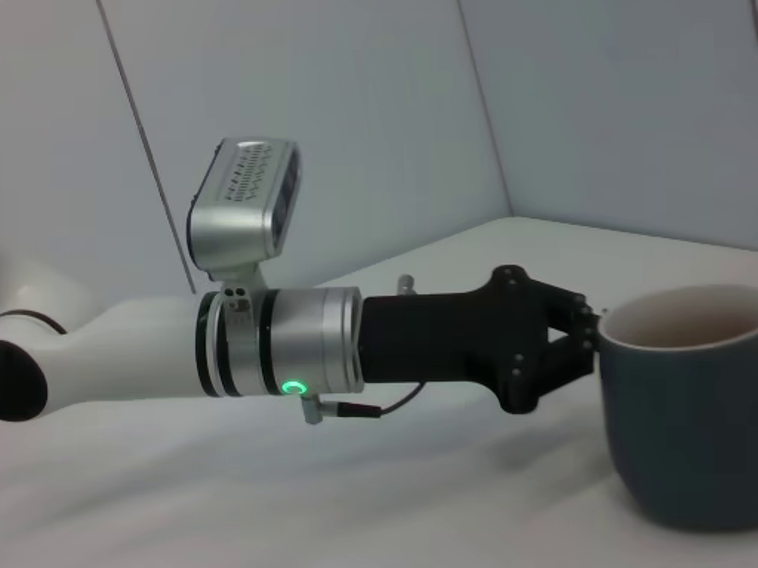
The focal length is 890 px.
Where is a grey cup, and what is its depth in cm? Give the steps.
Pixel: (705, 376)
Edges: (703, 287), (703, 530)
Size in pixels = 530 - 287 = 243 px
Real size ≈ 11.0 cm
Depth = focal length × real size / size in pixels = 890 × 11.0 / 243 = 40.3 cm
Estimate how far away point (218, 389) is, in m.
0.492
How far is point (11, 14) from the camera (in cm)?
83.3
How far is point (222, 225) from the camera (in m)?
0.444
